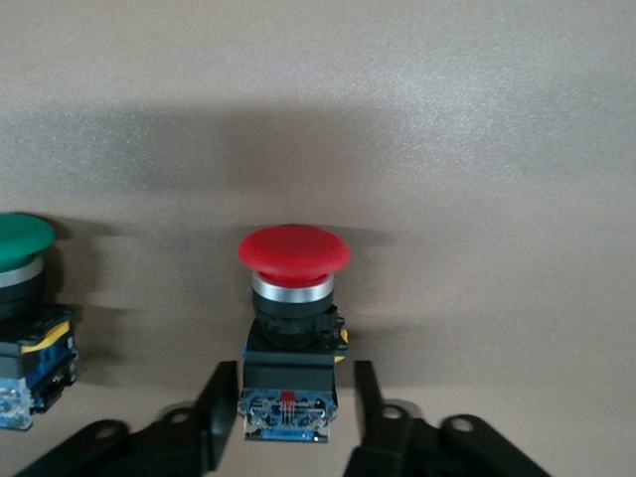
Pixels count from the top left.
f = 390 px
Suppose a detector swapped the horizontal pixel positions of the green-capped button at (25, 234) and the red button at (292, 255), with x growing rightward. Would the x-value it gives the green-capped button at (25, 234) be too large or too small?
Too large.
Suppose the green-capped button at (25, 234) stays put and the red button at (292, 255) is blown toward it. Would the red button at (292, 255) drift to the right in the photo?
No.
